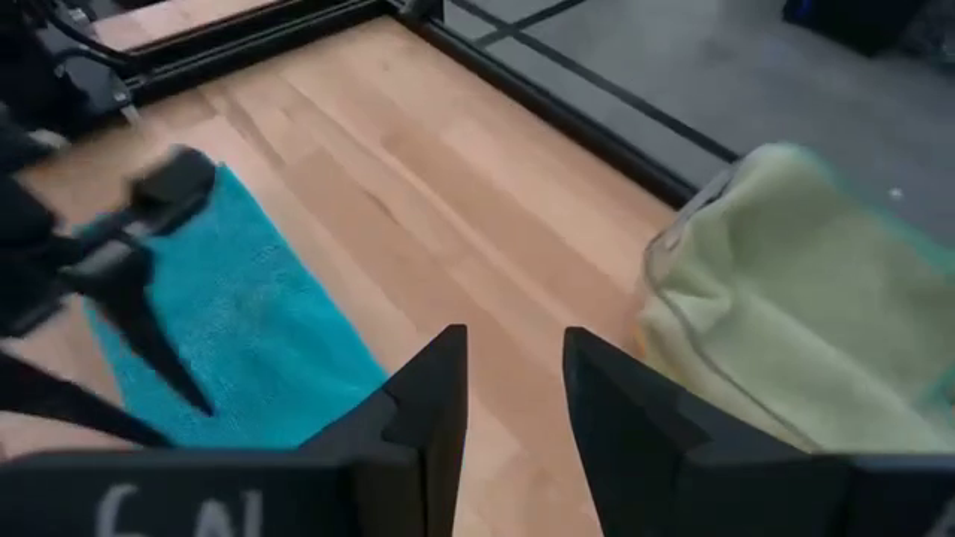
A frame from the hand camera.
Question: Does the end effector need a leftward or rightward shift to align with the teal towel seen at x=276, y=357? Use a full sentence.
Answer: In the photo, the teal towel seen at x=276, y=357 is found to the left of the gripper.

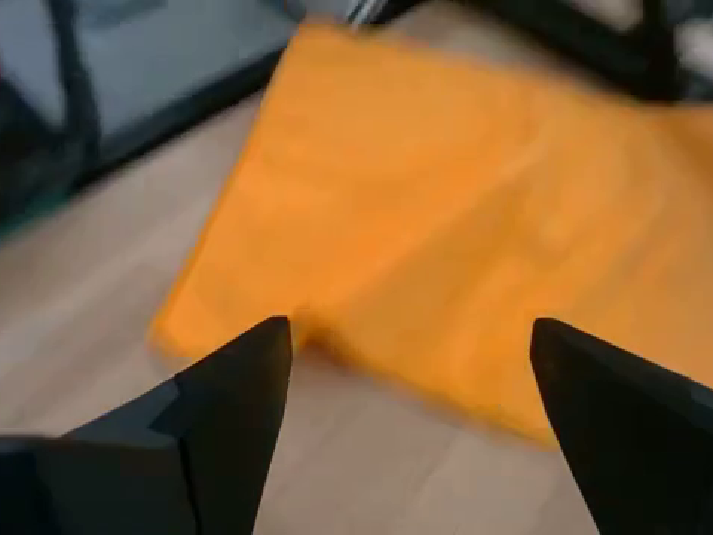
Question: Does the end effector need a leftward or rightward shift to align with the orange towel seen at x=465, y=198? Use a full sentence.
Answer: In the photo, the orange towel seen at x=465, y=198 is found to the right of the gripper.

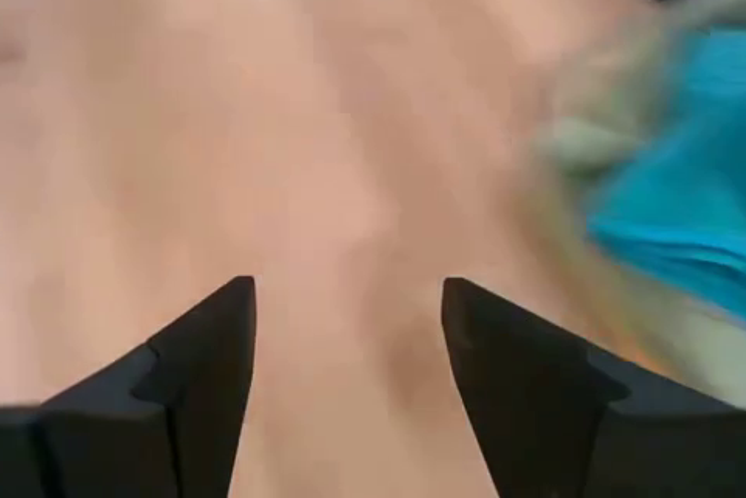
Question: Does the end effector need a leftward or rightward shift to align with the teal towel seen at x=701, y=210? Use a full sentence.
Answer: In the photo, the teal towel seen at x=701, y=210 is found to the right of the gripper.

